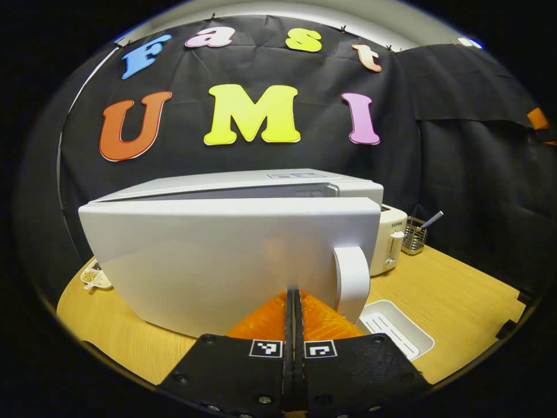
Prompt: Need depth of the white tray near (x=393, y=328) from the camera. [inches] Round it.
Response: 8 inches

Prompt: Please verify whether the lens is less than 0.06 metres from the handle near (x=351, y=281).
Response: No

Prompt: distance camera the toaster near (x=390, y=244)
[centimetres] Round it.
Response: 32 centimetres

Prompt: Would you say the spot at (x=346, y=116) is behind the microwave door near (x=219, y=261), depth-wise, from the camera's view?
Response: Yes

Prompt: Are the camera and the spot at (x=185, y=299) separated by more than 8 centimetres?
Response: Yes

